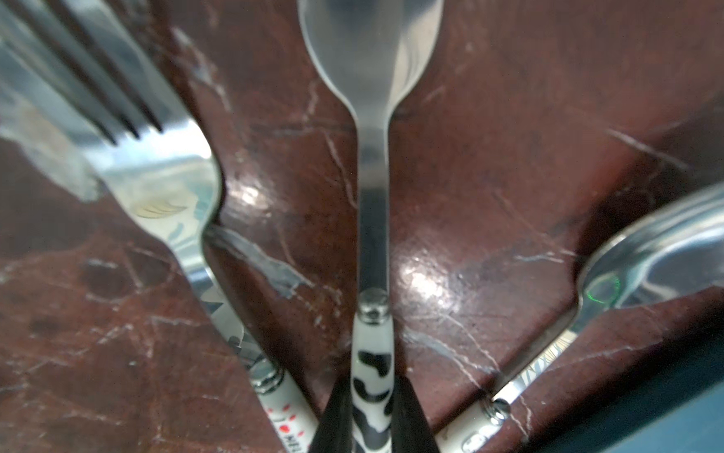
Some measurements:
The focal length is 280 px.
From where the picture was taken, the point at [387, 55] is about 5 centimeters away.
From the viewpoint of this photo, the point at [132, 312] is 8 centimeters away.
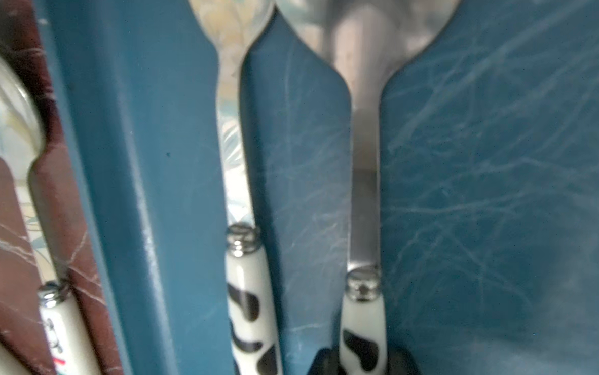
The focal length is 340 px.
From where the picture was taken, the point at [312, 42] is about 7 centimeters away.
From the viewpoint of this photo, the point at [27, 4] is 11 centimeters away.
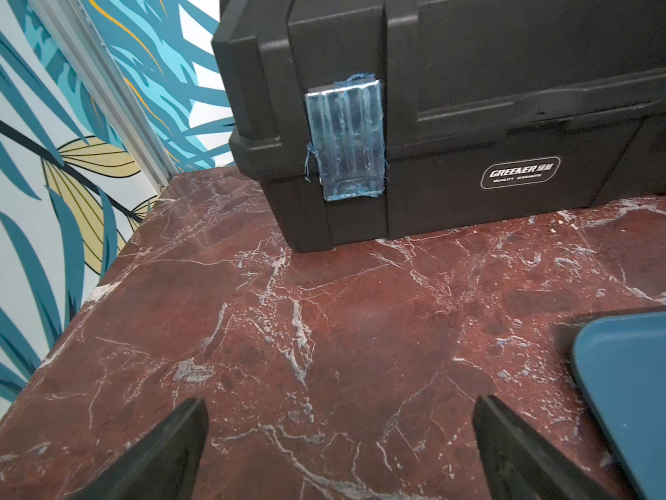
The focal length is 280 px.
From where the picture was taken, the point at [34, 275] is about 29 centimeters away.
From the viewpoint of this photo, the point at [197, 423] is 9 centimeters away.
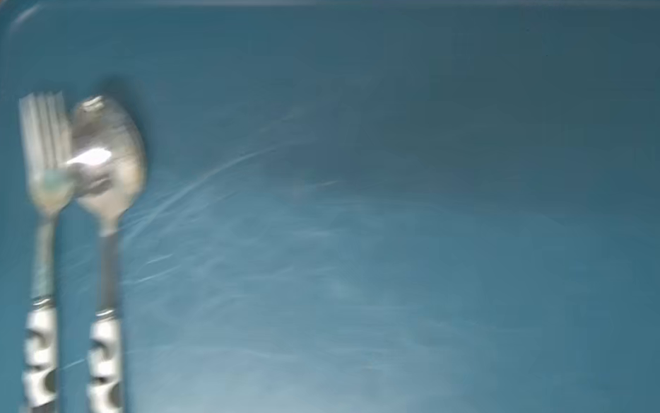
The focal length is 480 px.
From where the picture was taken, the point at [328, 325] is about 23 centimeters away.
From the viewpoint of this photo, the point at [249, 233] is 23 centimeters away.
